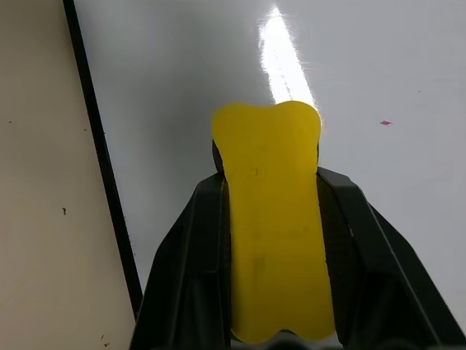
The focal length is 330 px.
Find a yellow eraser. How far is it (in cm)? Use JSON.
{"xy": [271, 203], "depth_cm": 8.2}
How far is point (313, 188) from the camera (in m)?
0.086
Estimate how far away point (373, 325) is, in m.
0.063
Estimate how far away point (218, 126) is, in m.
0.094
